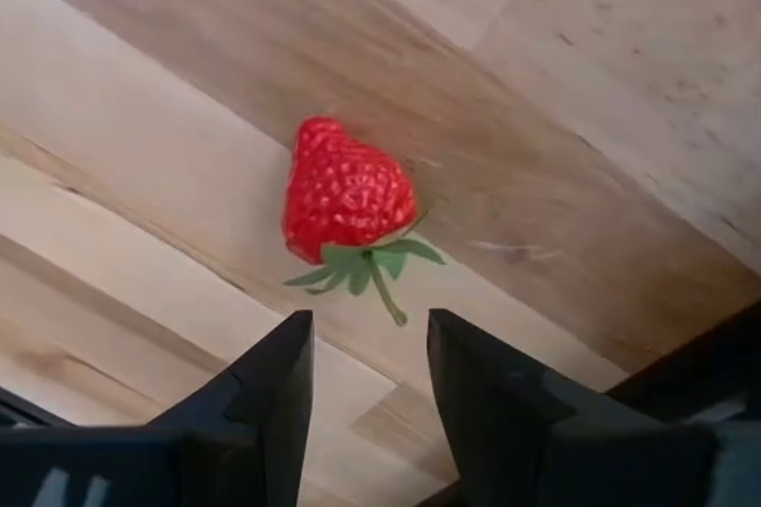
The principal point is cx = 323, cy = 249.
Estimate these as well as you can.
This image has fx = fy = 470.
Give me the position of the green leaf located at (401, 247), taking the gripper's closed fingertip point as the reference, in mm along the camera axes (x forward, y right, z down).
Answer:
(22, 9, -19)
